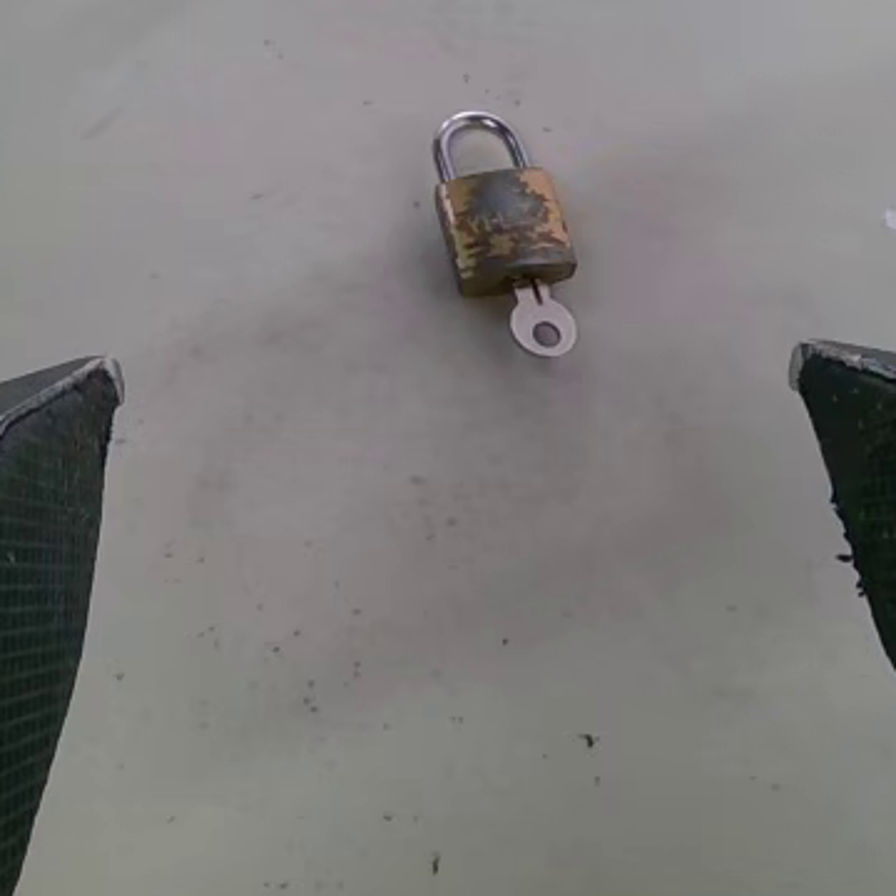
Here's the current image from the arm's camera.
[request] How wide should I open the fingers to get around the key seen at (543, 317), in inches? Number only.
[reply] 0.5
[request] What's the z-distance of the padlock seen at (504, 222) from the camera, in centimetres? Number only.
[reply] 19.6
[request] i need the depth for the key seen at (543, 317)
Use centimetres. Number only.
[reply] 19.5
